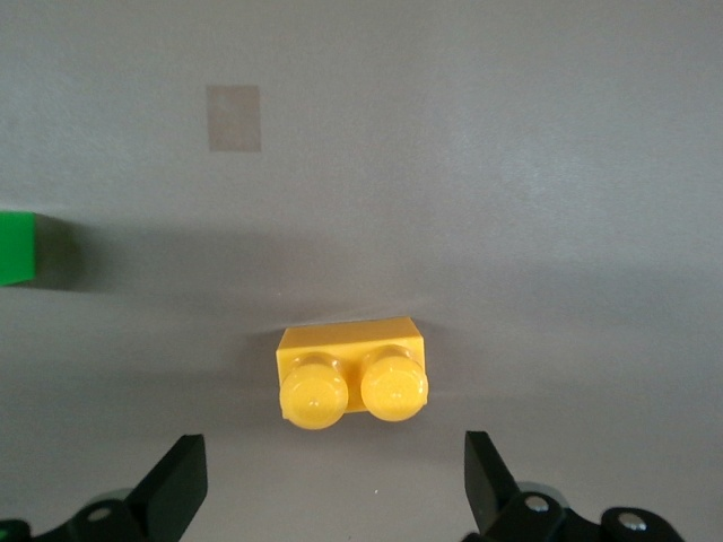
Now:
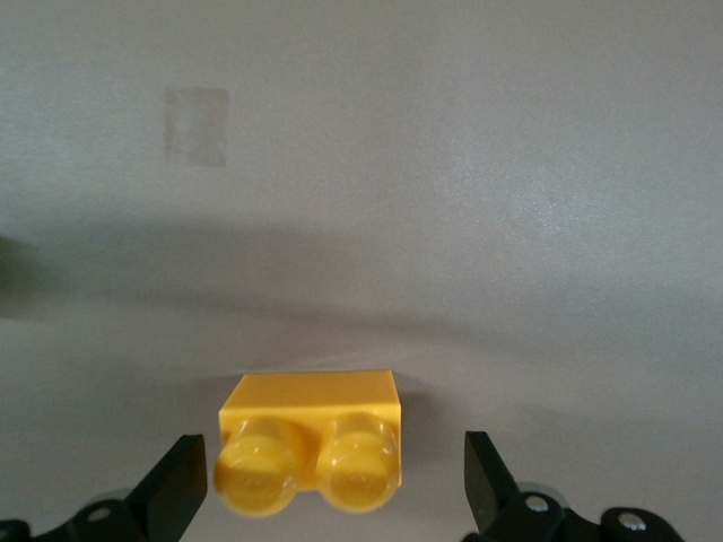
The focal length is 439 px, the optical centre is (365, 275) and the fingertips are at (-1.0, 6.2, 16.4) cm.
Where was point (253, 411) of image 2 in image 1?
[303, 350]
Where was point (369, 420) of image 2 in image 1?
[398, 350]
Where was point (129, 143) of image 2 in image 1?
[178, 136]
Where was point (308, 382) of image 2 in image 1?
[342, 328]
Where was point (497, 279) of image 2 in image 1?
[495, 235]
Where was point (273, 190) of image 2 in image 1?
[302, 169]
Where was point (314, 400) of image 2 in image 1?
[351, 339]
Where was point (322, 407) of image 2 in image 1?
[359, 343]
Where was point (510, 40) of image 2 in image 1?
[495, 30]
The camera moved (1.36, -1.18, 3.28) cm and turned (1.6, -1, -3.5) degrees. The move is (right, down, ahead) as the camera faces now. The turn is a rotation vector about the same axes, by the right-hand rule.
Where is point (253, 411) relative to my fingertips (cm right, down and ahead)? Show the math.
Match in image 1: (303, 350)
Lens distortion: small
Without the rotation = (303, 350) rotated by (-1.6, 1, 3.5) degrees = (306, 359)
Parallax in x = 306 − 253 = 53 px
Pixels from centre = 306 − 365 = -59 px
Depth = (focal length × move right − pixels from centre × move ahead) / parallax = (439 × 1.36 − (-59) × 3.28) / 53 = (597.04 − (-193.52)) / 53 = 790.56 / 53 = 14.9 cm
Right of the camera = (x − centre x) × depth / focal length = (253 − 365) × 14.9 / 439 = -3.8 cm
Down from the camera = (y − centre y) × depth / focal length = (411 − 275) × 14.9 / 439 = 4.6 cm
Offset = (right, down, depth) − fingertips = (-3.8, 4.6, 14.9) − (-1.0, 6.2, 16.4) = (-2.8, -1.6, -1.5) cm
Would closing now pinch that exact spot? maybe
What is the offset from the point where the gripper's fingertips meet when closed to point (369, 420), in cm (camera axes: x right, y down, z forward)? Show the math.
Match in image 1: (398, 350)
Lens distortion: small
Without the rotation = (398, 350) rotated by (-1.6, 1, 3.5) degrees = (401, 365)
Parallax in y = 365 − 420 = -55 px
Pixels from centre = 365 − 275 = 90 px
Depth = (focal length × move down − pixels from centre × move ahead) / parallax = (439 × (-1.18) − 90 × 3.28) / (-55) = (-518.02 − 295.2) / (-55) = -813.22 / (-55) = 14.8 cm
Right of the camera = (x − centre x) × depth / focal length = (369 − 365) × 14.8 / 439 = 0.1 cm
Down from the camera = (y − centre y) × depth / focal length = (420 − 275) × 14.8 / 439 = 4.9 cm
Offset = (right, down, depth) − fingertips = (0.1, 4.9, 14.8) − (-1.0, 6.2, 16.4) = (1.1, -1.3, -1.6) cm
Would closing now pinch that exact spot? maybe
